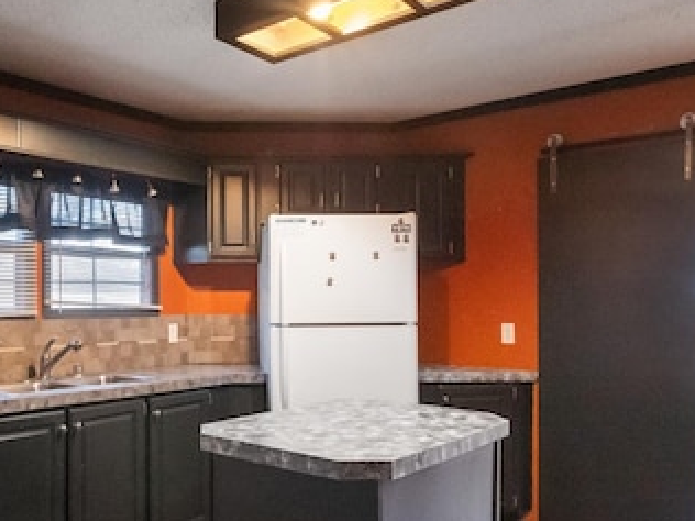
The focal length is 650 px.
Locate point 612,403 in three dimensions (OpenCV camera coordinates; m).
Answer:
(1.35, 0.76, 3.69)

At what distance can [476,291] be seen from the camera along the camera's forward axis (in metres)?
4.22

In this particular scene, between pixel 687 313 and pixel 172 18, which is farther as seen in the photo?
pixel 687 313

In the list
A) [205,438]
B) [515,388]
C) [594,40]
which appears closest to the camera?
[205,438]

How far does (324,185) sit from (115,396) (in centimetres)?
189

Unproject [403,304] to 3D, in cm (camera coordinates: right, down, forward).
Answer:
(29, 25, 371)

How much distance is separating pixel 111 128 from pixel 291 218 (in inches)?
47.4

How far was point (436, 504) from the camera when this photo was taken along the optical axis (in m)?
1.93

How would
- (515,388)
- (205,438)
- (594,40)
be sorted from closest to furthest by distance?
(205,438) → (594,40) → (515,388)

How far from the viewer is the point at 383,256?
371cm

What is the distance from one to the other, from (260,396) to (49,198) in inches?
62.9

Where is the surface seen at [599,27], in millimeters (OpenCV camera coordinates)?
(1050, -1001, 3128)

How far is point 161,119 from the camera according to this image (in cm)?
400

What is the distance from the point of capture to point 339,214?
3.94 m

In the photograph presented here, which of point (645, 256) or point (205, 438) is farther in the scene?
point (645, 256)

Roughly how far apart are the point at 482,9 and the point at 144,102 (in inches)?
76.1

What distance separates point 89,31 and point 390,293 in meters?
2.05

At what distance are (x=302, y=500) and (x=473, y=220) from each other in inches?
108

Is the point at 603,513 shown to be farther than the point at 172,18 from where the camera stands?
Yes

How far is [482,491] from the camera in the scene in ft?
7.26

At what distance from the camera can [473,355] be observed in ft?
13.8

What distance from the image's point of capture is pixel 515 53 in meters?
3.37

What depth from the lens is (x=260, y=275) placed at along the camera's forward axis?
3.93 meters
